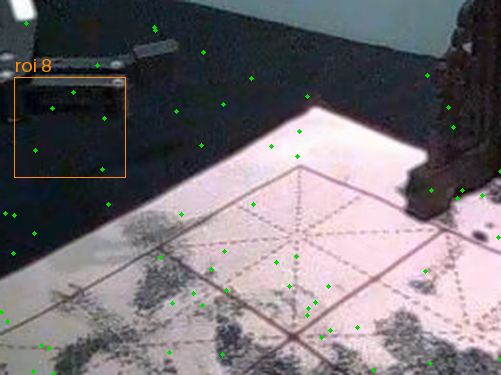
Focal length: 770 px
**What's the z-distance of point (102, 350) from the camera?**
Approximately 32.6 cm

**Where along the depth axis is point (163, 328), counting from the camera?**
Approximately 33.3 cm

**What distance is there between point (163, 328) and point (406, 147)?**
Approximately 18.2 cm

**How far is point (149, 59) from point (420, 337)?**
Approximately 15.3 cm

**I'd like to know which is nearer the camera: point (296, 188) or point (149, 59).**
Point (149, 59)

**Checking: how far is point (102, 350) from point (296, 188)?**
Approximately 14.2 cm

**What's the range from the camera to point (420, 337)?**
Approximately 30.6 cm

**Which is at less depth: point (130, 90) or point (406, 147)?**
Point (130, 90)

